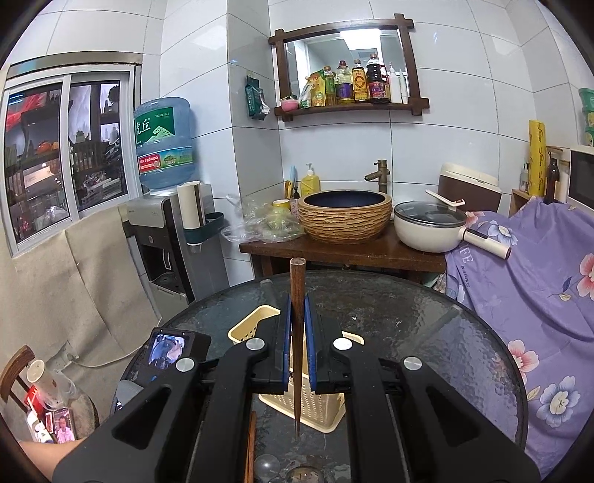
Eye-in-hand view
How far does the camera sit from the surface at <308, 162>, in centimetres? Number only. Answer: 115.7
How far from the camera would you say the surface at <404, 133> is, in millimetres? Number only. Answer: 911
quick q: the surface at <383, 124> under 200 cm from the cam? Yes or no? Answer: Yes.
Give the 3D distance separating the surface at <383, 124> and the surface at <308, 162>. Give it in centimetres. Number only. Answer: 44.2
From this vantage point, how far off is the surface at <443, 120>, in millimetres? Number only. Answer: 802
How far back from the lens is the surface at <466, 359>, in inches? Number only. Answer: 11.5
